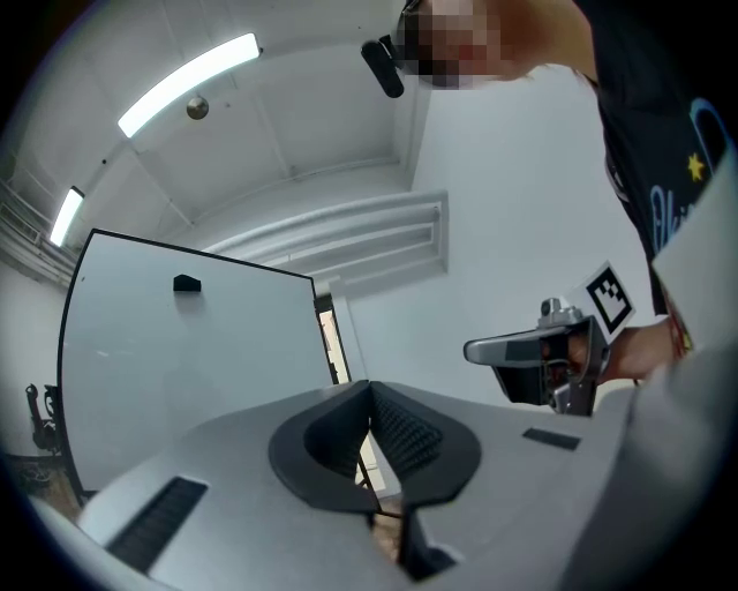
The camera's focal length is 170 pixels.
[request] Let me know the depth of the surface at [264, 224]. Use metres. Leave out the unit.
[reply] 1.599
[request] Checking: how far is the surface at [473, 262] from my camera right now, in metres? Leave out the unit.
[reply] 1.111
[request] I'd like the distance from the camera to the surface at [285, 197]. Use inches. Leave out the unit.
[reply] 66.9
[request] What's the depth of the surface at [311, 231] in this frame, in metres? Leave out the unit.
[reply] 1.218
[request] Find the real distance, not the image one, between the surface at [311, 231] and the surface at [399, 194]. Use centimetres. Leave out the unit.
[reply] 68.9
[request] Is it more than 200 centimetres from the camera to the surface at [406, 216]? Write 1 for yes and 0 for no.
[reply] 0
